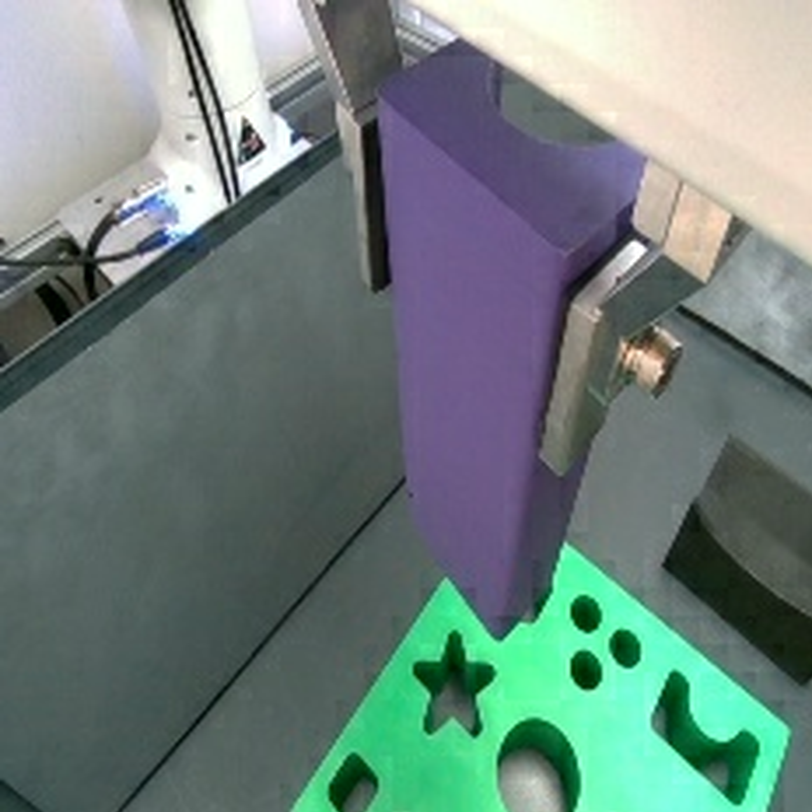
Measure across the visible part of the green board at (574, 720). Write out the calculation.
True size ~ 27.6 cm
Edges: (355, 720), (775, 720)
Size in pixels = 775 - 355 = 420 px
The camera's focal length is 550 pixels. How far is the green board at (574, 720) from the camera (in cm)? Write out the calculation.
Depth = focal length * true size / size in pixels = 550 * 27.6 / 420 = 36.1 cm
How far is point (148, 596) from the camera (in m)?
0.39
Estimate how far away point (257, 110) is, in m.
0.56
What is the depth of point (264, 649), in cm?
43.8
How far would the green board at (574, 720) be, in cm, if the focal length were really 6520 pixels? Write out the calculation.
Depth = focal length * true size / size in pixels = 6520 * 27.6 / 420 = 428.5 cm
